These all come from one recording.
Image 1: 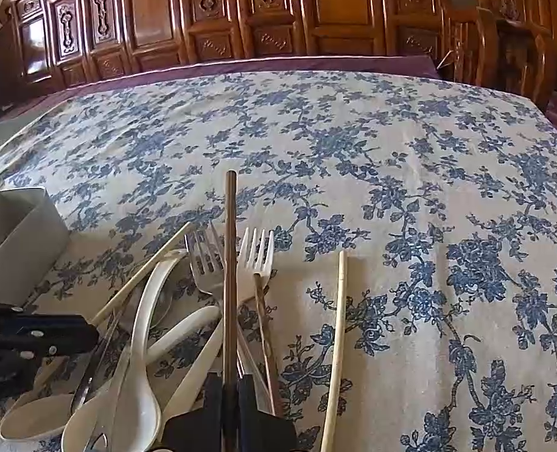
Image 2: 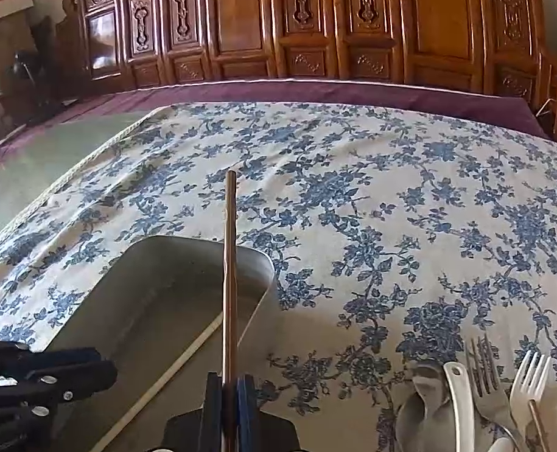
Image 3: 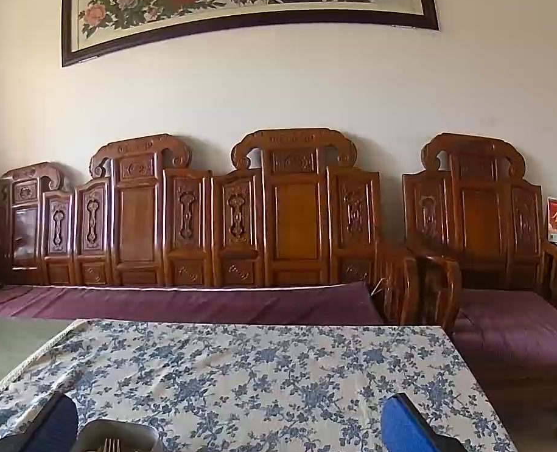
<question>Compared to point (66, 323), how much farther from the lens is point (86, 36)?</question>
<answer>It's 0.658 meters deeper.</answer>
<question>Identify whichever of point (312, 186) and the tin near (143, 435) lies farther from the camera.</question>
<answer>point (312, 186)</answer>
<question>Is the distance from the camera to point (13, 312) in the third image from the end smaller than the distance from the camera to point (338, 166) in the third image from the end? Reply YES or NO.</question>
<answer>YES.</answer>
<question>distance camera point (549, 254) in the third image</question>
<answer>That's 1.348 meters.</answer>
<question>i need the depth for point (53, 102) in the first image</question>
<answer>Its depth is about 1.311 meters.</answer>
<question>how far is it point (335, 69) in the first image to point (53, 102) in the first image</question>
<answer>Somewhere around 1.125 meters.</answer>
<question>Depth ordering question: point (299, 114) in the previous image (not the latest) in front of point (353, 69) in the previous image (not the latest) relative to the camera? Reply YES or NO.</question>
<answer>YES.</answer>
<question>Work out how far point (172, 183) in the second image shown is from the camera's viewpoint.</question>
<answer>I'd say 0.471 meters.</answer>
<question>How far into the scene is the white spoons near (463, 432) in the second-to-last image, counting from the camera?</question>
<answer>The white spoons near (463, 432) in the second-to-last image sits about 0.165 meters away.</answer>
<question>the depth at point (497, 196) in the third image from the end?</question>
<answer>That's 0.308 meters.</answer>
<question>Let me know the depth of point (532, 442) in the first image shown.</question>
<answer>Depth: 0.143 meters.</answer>
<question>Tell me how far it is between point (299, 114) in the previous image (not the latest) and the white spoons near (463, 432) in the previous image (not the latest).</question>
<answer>Best guess: 0.548 meters.</answer>
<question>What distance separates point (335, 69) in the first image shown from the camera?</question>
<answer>Close to 1.008 meters.</answer>
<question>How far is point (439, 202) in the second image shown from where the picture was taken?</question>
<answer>About 0.379 meters from the camera.</answer>
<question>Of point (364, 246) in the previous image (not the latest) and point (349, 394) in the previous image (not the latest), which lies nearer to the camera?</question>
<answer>It's point (349, 394) in the previous image (not the latest).</answer>
